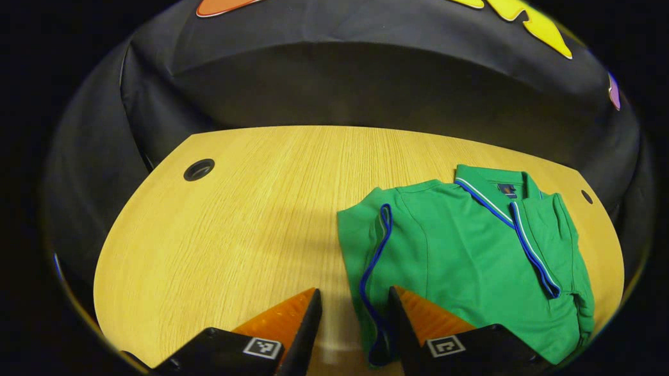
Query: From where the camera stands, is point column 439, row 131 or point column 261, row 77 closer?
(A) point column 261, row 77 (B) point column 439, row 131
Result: (A) point column 261, row 77
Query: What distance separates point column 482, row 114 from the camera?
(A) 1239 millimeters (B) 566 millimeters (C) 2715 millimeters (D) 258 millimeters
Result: (D) 258 millimeters
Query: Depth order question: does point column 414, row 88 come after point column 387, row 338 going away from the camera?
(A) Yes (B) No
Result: (A) Yes
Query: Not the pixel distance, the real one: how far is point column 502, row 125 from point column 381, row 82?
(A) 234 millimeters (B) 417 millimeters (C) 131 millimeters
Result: (A) 234 millimeters
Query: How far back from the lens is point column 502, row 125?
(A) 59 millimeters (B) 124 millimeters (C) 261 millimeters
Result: (C) 261 millimeters
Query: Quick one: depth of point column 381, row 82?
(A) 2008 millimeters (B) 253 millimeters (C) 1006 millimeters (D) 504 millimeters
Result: (B) 253 millimeters
